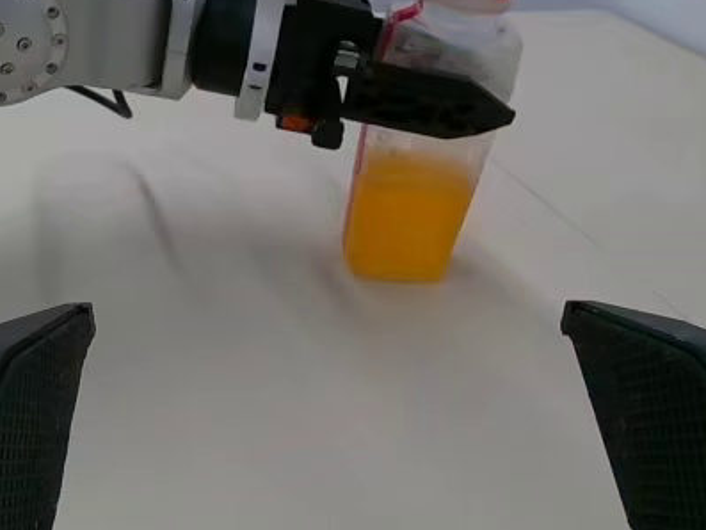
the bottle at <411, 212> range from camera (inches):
13
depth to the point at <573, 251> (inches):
17
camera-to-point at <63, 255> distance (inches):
14
